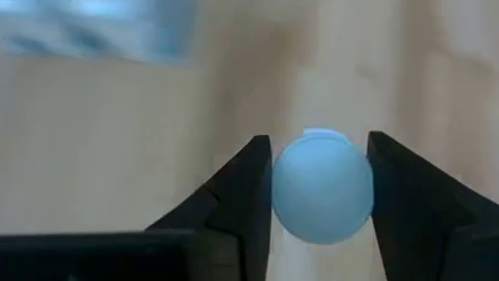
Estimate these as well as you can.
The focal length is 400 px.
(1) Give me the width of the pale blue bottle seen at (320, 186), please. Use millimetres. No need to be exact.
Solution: 24 mm
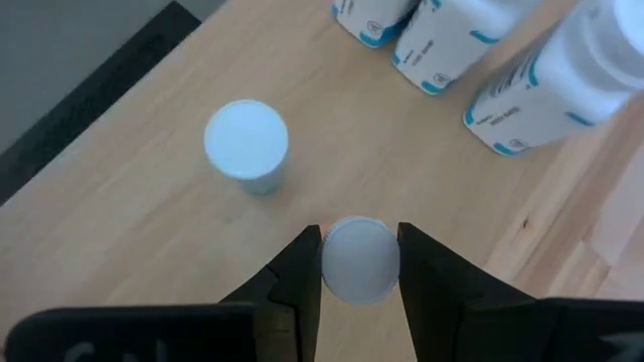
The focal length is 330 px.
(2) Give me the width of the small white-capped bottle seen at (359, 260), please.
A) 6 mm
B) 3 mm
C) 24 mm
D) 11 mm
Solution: C
